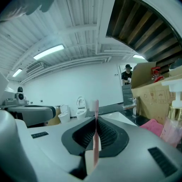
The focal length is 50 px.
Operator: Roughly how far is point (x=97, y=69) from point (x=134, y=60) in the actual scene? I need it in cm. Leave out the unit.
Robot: 250.7
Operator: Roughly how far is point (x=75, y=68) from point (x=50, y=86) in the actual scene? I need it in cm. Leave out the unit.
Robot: 159.7
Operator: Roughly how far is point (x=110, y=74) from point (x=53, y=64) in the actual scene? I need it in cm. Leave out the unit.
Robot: 298.5
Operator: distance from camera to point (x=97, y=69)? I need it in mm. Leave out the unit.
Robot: 2474
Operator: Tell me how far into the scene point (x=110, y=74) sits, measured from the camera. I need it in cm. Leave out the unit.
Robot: 244.7
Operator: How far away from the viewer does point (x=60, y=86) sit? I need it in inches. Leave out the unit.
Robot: 97.9
